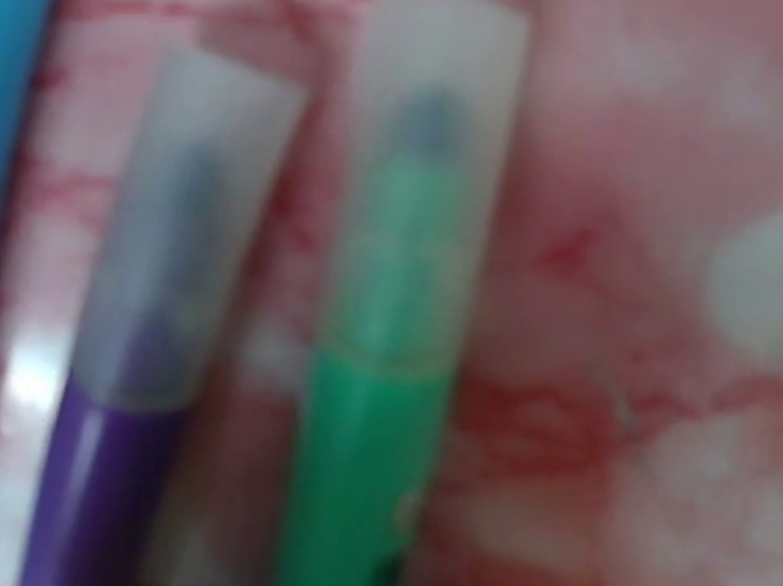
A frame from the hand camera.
(1) If a robot misplaced the frosted cap seen at (217, 126) onto the pen seen at (439, 68)'s location, which direction in the image fixes it, left or right?
Solution: left
(2) In a pixel editor, which arrow, left or right, would you hold to drag a marker placed on the frosted cap seen at (217, 126) over to the pen seen at (439, 68)?
Solution: right
